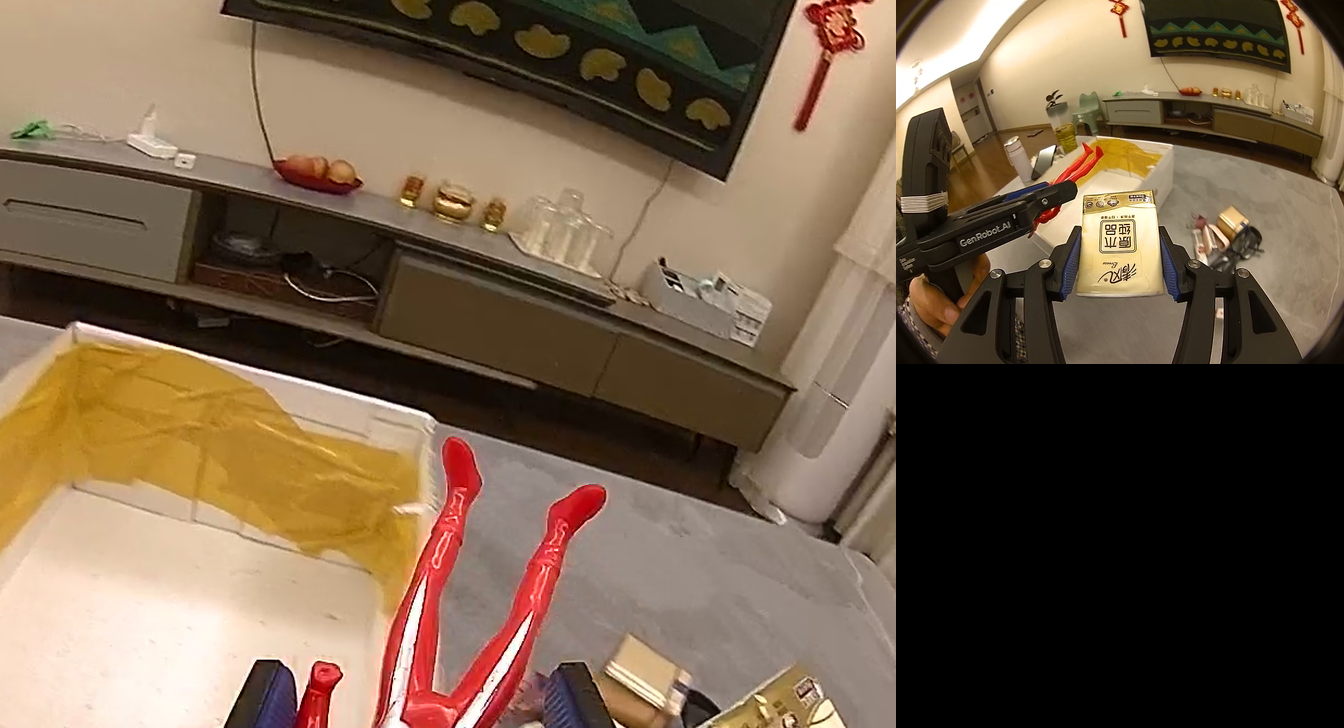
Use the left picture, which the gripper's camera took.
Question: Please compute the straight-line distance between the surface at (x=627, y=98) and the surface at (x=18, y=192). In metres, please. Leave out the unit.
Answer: 1.565

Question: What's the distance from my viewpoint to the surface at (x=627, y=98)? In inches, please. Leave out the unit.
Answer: 65.7

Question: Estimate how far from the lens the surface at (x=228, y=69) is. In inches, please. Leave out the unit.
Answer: 64.3

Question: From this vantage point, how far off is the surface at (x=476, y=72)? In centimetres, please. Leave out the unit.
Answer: 162.2

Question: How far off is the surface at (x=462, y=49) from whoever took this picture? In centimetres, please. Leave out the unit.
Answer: 158.6

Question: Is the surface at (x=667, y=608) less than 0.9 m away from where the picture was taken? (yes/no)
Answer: yes

